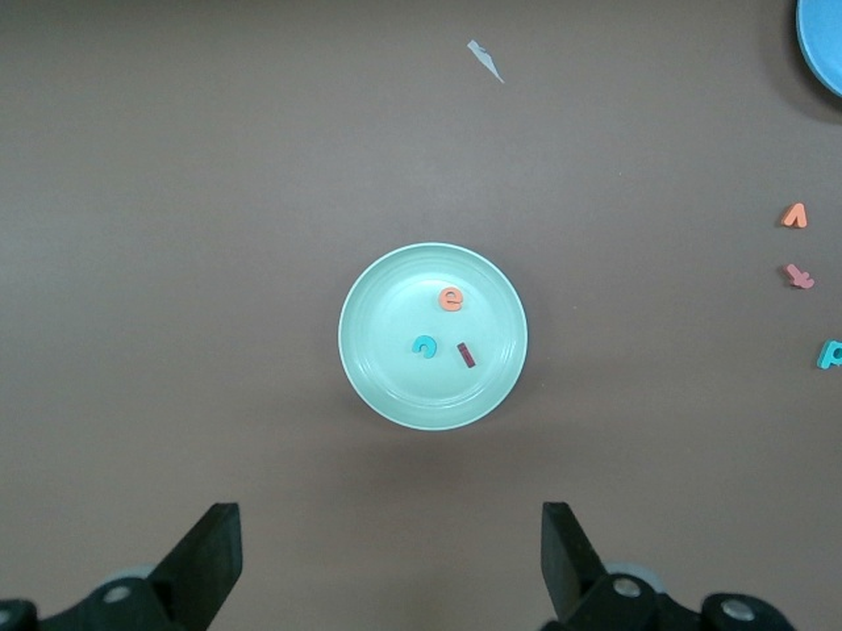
how far do I still have to push forward to be even with the green plate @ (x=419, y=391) 389 mm
What's the left-right separation from the fingertips to the green plate? right: 3 mm
